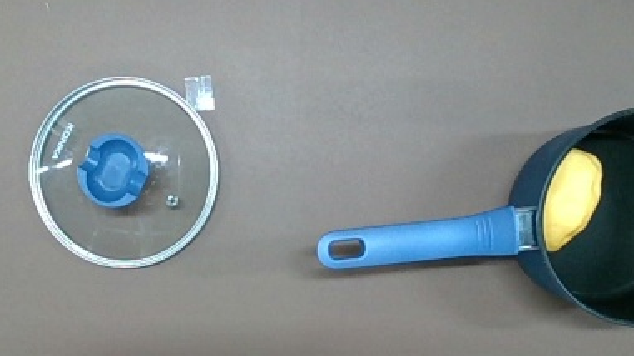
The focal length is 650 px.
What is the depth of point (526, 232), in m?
0.502
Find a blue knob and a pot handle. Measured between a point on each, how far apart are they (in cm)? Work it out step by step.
Blue knob: pixel (112, 175), depth ~ 53.7 cm
Pot handle: pixel (496, 233), depth ~ 49.7 cm
Offset across the image ~ 30.8 cm
Depth offset = 53.7 - 49.7 = 4.0 cm
Distance = sqrt(offset across the image**2 + depth offset**2) = sqrt(30.8**2 + 4.0**2) = 31.1 cm
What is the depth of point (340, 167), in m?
0.580
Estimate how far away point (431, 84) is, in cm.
57.1
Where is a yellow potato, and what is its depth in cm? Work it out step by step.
Location: (574, 193)
Edge pixels: (555, 250), (587, 153)
Size in the image = sqrt((587 - 555)**2 + (250 - 153)**2) = 102 px
Physical size ~ 8.4 cm
Depth = focal length * physical size / size in the image = 650 * 8.4 / 102 = 53.5 cm
